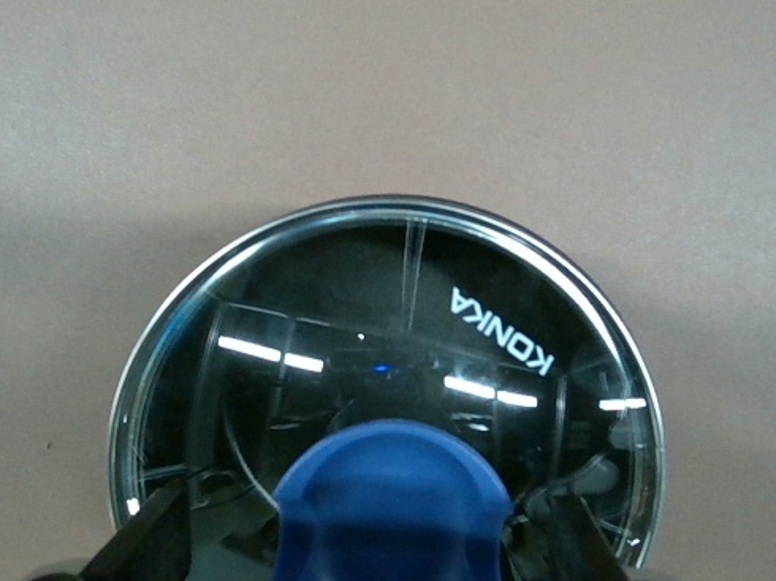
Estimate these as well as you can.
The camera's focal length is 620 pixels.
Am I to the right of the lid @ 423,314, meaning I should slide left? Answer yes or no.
no
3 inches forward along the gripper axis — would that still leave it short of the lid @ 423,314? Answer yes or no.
no
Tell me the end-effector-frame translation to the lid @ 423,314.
right by 0.6 inches, up by 2.2 inches, forward by 1.2 inches
